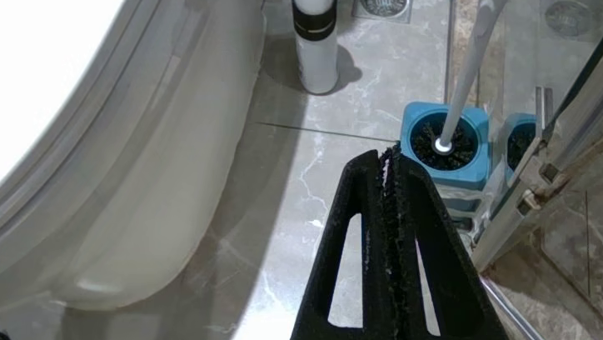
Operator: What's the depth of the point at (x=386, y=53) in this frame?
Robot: 86.8 centimetres
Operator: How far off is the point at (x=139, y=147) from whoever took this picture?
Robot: 46.5 centimetres
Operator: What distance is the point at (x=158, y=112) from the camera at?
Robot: 47.9 centimetres
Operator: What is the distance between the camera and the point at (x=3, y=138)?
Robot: 32.4 centimetres
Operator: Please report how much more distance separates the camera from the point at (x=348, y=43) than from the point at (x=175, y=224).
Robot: 22.0 centimetres
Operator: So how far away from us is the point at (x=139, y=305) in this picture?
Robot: 71.4 centimetres
